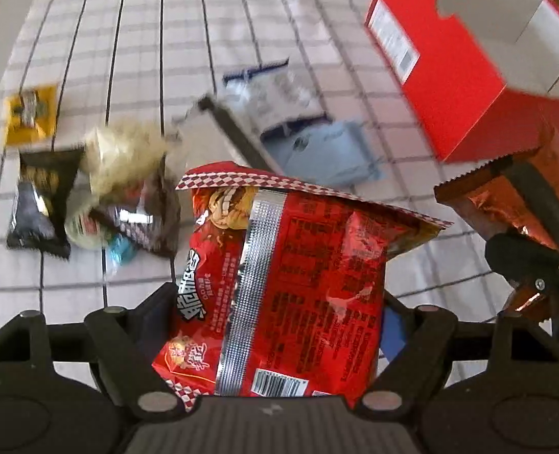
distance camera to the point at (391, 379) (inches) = 2.7
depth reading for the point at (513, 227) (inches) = 5.8
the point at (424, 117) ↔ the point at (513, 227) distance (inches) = 8.5
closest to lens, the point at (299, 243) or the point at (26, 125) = point at (299, 243)
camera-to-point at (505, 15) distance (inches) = 15.9
